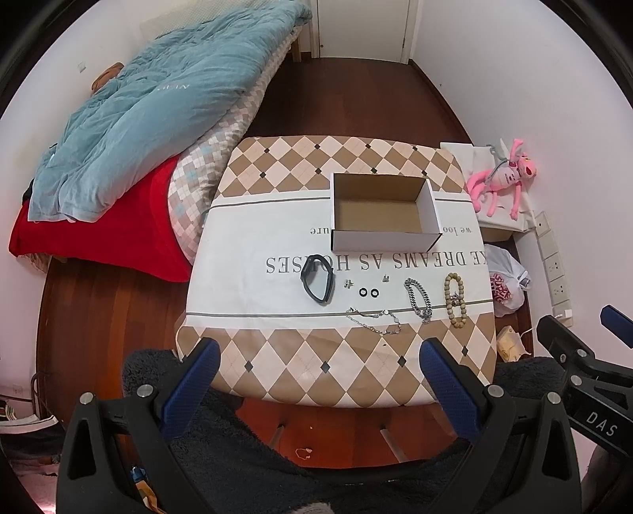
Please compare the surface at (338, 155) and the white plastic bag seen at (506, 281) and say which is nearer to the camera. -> Should be the surface at (338, 155).
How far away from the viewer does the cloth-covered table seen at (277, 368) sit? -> The cloth-covered table seen at (277, 368) sits about 35.2 cm away.
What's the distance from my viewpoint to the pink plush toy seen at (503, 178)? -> 70.8 cm from the camera.
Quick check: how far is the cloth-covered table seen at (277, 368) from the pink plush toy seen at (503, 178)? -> That's roughly 101.2 cm.
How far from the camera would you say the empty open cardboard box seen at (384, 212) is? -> Somewhere near 44.8 cm.
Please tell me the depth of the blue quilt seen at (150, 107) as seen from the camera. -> The blue quilt seen at (150, 107) sits about 38.7 cm away.
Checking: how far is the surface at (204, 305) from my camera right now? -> The camera is 39.0 cm from the surface at (204, 305).
